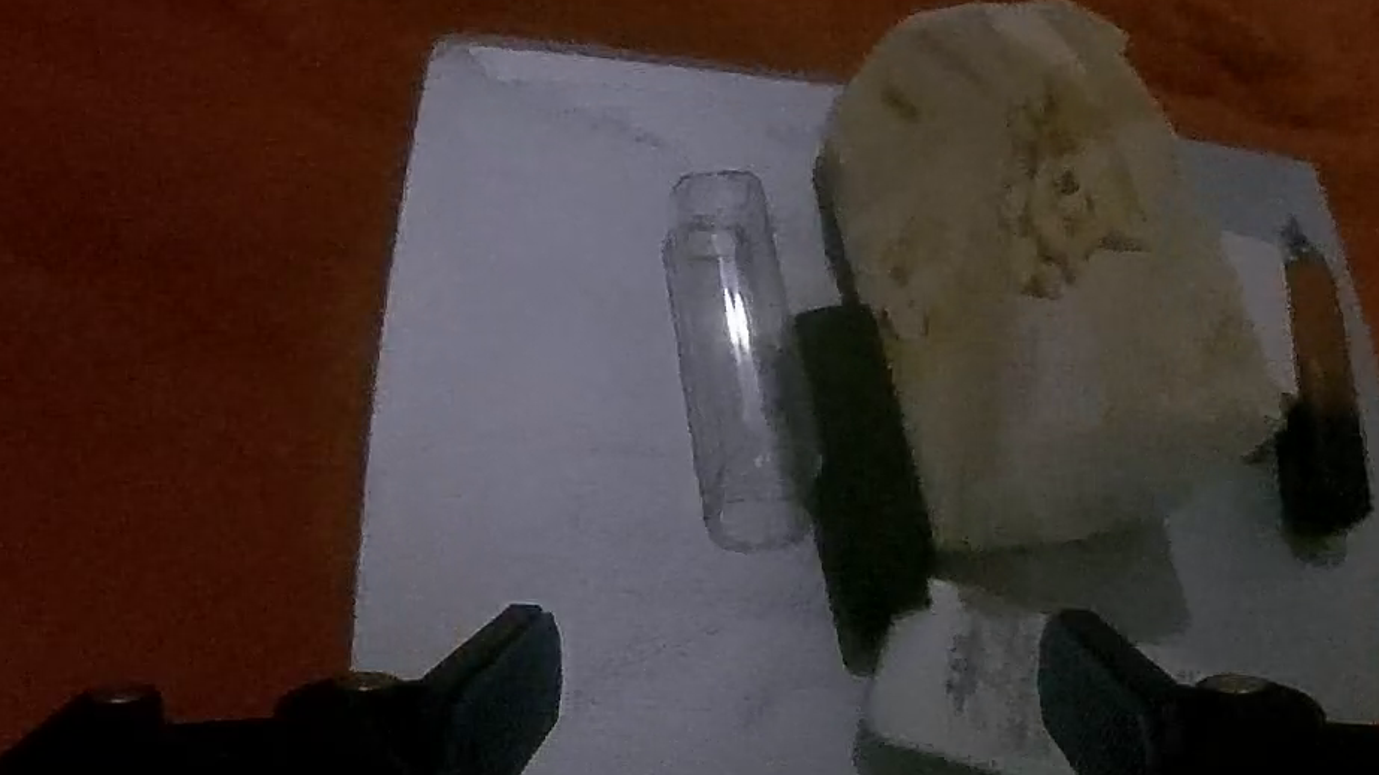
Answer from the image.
If the robot turns its camera a little to the left, does the whitish bag at pixel x=1040, y=272 move toward the middle of the view?
No
Would turning the camera to the right make the orange cloth at pixel x=20, y=63 drift toward the edge of the frame?
Yes
Is the strip of image to the left of the orange cloth at pixel x=20, y=63 wider than the strip to its right?
No
